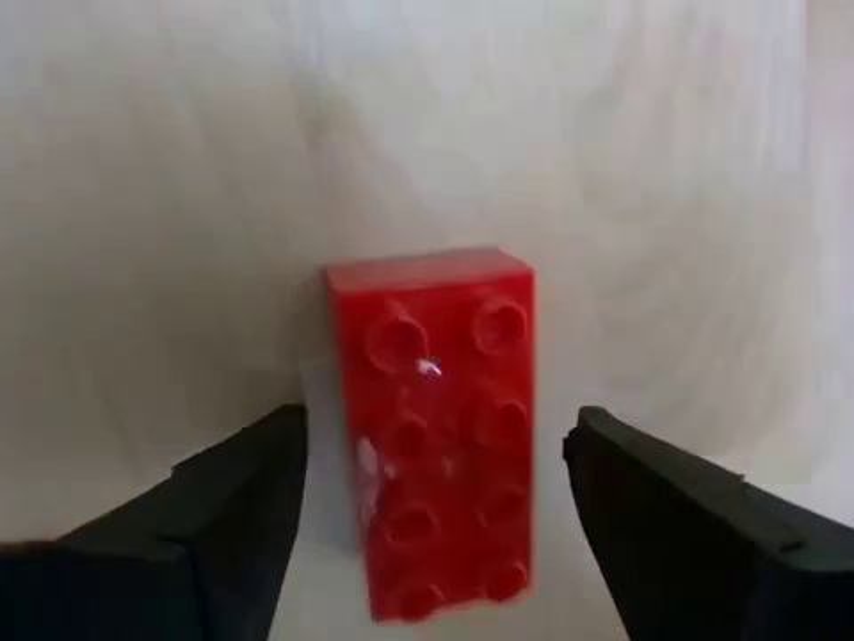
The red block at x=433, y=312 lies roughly 1.2 in from the fingertips.
